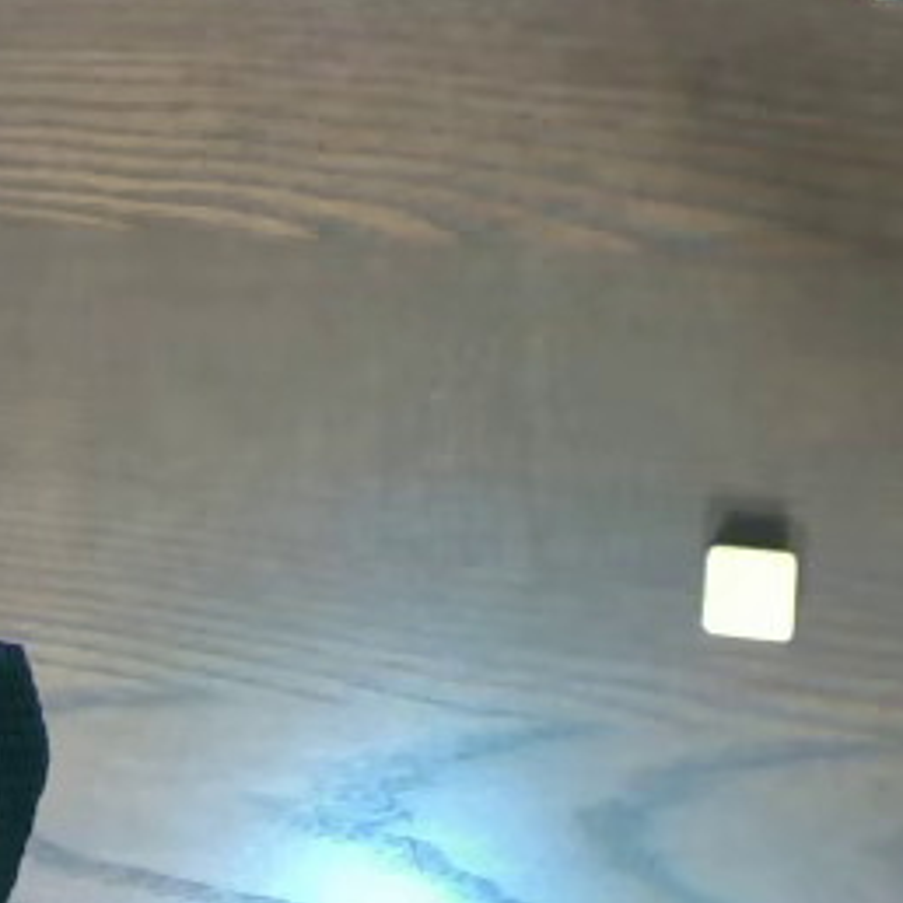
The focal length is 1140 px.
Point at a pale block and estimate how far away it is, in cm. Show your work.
Pixel: (747, 575)
Edges: (706, 590), (797, 597)
Span in the image = √((797 − 706)² + (597 − 590)²) = 91 px
Real span ≈ 3.1 cm
Depth = focal length × real span / span in the image = 1140 × 3.1 / 91 = 38.8 cm
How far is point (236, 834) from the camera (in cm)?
41.6
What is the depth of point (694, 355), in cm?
44.4
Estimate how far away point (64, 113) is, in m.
0.490
